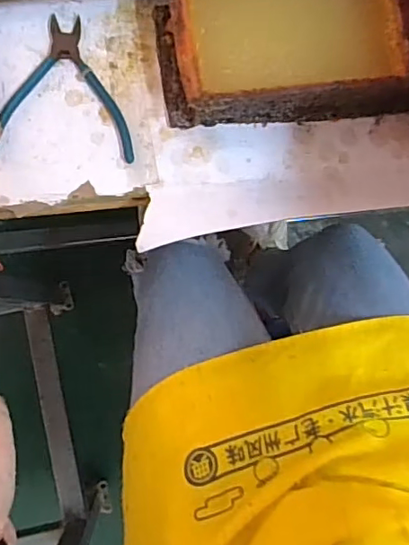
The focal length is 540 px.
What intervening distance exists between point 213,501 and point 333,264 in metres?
0.280

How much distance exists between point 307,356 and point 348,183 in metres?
0.172

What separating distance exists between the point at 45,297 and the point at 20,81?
2.449 ft

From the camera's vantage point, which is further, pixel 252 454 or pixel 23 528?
pixel 23 528

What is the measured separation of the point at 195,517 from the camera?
18.58 inches

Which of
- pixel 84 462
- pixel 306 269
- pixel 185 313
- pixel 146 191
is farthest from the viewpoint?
pixel 84 462

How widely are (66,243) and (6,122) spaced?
0.735 metres

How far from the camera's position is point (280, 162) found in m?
0.498

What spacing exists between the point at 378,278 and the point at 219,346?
0.633 feet

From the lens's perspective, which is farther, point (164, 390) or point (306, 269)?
point (306, 269)

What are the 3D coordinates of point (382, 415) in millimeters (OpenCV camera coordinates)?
(163, 130, 509)

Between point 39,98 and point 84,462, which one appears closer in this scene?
point 39,98

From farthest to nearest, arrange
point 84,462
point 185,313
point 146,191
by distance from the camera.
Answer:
point 84,462 → point 185,313 → point 146,191

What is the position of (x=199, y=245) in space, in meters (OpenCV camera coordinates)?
(-0.006, -0.031, 0.612)

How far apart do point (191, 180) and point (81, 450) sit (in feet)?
2.902

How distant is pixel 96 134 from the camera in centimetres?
49.1

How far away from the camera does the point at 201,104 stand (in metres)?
0.432

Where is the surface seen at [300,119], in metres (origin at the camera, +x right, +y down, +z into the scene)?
(0.091, -0.145, 0.503)

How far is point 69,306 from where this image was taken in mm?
1202

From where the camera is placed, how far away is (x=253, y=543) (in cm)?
44.7

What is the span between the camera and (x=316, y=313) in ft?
1.962

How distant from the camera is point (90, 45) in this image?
495mm

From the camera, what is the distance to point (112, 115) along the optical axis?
0.486 metres
